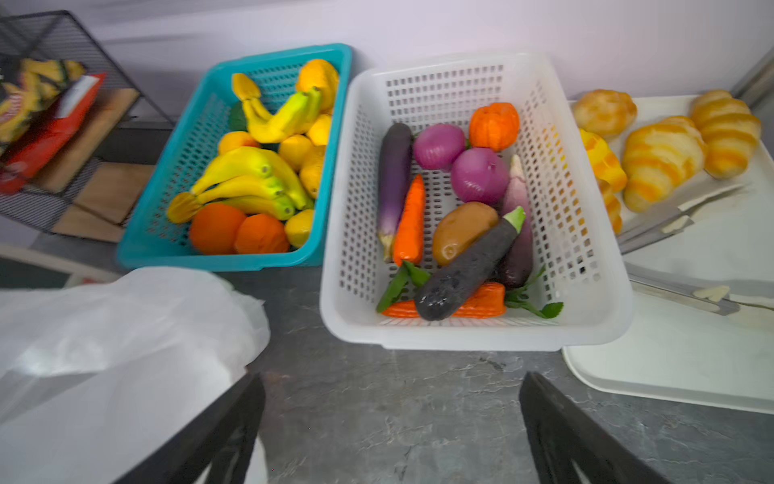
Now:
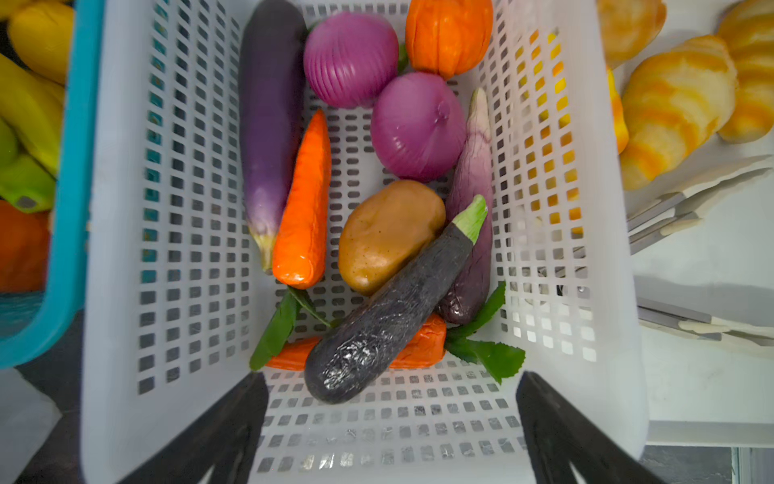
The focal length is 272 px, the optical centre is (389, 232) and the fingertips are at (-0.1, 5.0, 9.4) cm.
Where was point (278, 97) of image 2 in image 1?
[398, 166]
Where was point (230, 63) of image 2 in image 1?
[375, 153]
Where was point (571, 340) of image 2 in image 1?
[589, 295]
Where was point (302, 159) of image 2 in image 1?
[410, 195]
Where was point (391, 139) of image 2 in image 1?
[462, 180]
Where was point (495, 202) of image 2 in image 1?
[533, 218]
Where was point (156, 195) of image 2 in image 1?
[350, 201]
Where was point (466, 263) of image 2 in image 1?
[514, 243]
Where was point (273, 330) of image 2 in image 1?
[391, 289]
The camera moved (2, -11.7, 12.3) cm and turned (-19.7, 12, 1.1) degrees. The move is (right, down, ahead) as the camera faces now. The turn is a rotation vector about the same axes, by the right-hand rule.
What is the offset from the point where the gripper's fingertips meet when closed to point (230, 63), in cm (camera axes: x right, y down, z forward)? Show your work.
In image 1: (375, 153)
Lens distortion: small
With the camera's turn undone = (375, 153) rotated by (19.7, -12, -1.1) degrees = (304, 30)
Parallax in x = 304 - 230 = 74 px
Pixels from centre = 304 - 389 = -85 px
Depth = (focal length · move right - pixels from centre · move ahead) / parallax = (272 · 2 - (-85) · 12.3) / 74 = (544 - (-1045.5)) / 74 = 1589.5 / 74 = 21.5 cm
Right of the camera ≈ -12.6 cm
Down from the camera ≈ -12.5 cm
Offset = (right, down, depth) - fingertips = (-12.6, -12.5, 21.5) - (-0.1, 5.0, 9.4) = (-12.5, -17.5, 12.1) cm
Is that point where the fingertips would close? no
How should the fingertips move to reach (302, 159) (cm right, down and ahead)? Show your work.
In image 1: (410, 195)
Lens distortion: small
With the camera's turn undone = (410, 195) rotated by (19.7, -12, -1.1) degrees = (349, 90)
Parallax in y = 90 - 159 = -69 px
Pixels from centre = 90 - 232 = -142 px
Depth = (focal length · move down - pixels from centre · move ahead) / parallax = (272 · (-11.7) - (-142) · 12.3) / (-69) = (-3182.4 - (-1746.6)) / (-69) = -1435.8 / (-69) = 20.8 cm
Right of the camera ≈ -6.6 cm
Down from the camera ≈ -5.2 cm
Offset = (right, down, depth) - fingertips = (-6.6, -5.2, 20.8) - (-0.1, 5.0, 9.4) = (-6.5, -10.2, 11.4) cm
Is that point where the fingertips would close? no
